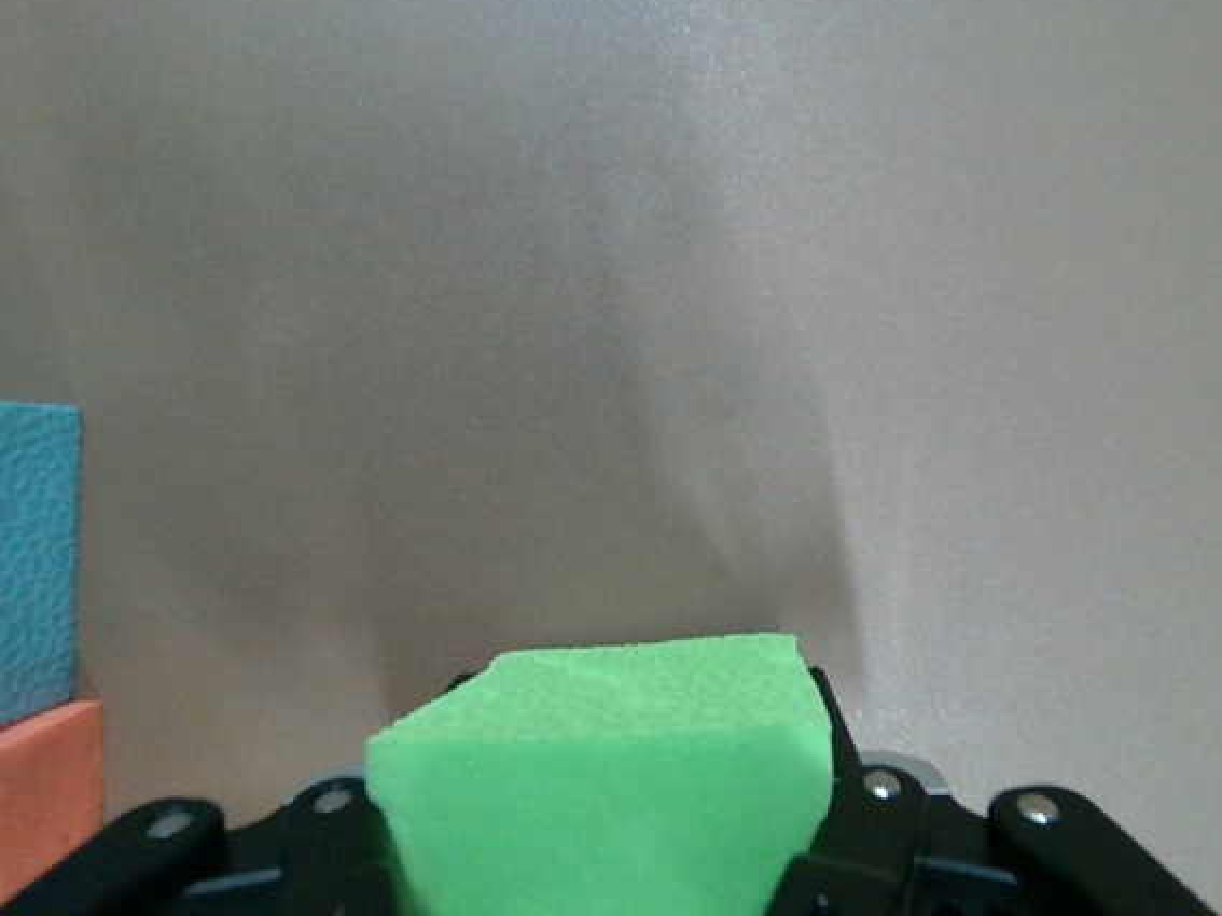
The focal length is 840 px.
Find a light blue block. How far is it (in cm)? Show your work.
Pixel: (39, 436)
Edge pixels: (40, 406), (40, 710)
Size in pixels = 710 - 406 = 304 px
Physical size ~ 5.8 cm
Depth = focal length * physical size / size in pixels = 840 * 5.8 / 304 = 16.0 cm
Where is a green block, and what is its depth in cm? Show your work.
Pixel: (649, 776)
Edge pixels: (367, 774), (830, 774)
Size in pixels = 830 - 367 = 463 px
Physical size ~ 5.7 cm
Depth = focal length * physical size / size in pixels = 840 * 5.7 / 463 = 10.3 cm
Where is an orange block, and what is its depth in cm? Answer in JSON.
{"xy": [50, 753], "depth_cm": 15.2}
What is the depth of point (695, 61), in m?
0.18
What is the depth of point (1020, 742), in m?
0.17
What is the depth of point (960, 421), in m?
0.18
